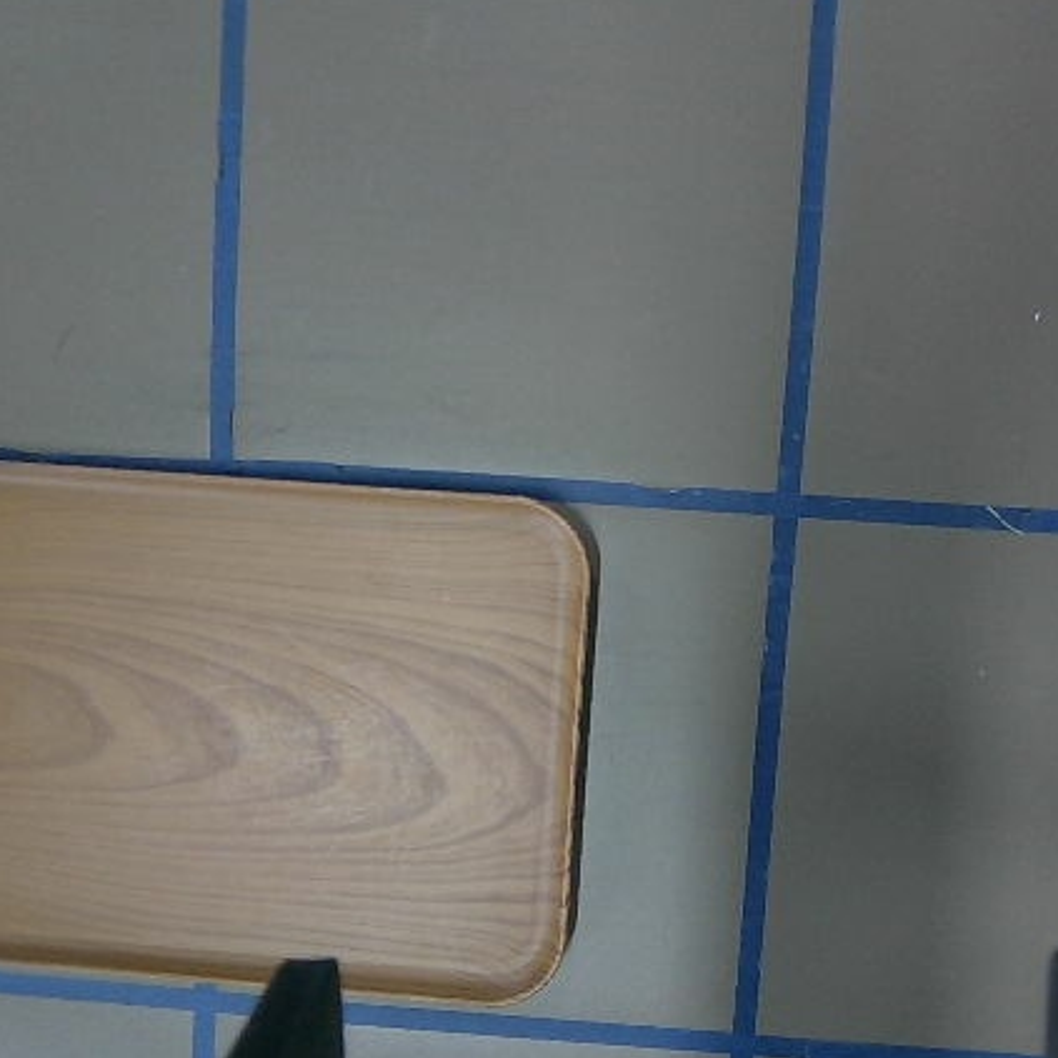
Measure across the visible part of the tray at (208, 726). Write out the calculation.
Actual size: about 22.5 cm
Edge pixels: (205, 977), (241, 478)
Apparent size = sqrt((241 - 205)^2 + (977 - 478)^2) = 500 px
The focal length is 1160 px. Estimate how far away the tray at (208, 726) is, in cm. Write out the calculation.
Depth = focal length * actual size / apparent size = 1160 * 22.5 / 500 = 52.2 cm
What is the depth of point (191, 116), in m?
0.48
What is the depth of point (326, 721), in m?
0.51
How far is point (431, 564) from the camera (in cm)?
49.9
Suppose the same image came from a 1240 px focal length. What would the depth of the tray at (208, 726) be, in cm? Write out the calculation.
Depth = focal length * actual size / apparent size = 1240 * 22.5 / 500 = 55.8 cm
